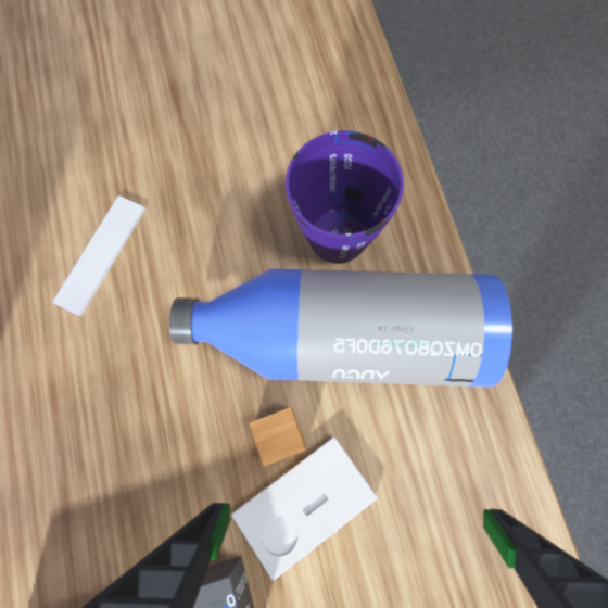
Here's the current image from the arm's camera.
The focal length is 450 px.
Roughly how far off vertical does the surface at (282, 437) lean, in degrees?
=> 90 deg
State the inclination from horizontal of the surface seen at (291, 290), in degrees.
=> 23 deg
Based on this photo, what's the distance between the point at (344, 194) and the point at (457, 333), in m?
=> 0.132 metres
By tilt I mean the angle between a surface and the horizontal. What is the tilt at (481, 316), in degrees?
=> 1 deg
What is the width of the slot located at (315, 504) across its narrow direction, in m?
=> 0.005 metres
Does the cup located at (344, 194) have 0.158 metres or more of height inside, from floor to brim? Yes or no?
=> no
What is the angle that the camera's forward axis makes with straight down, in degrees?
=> 14 deg
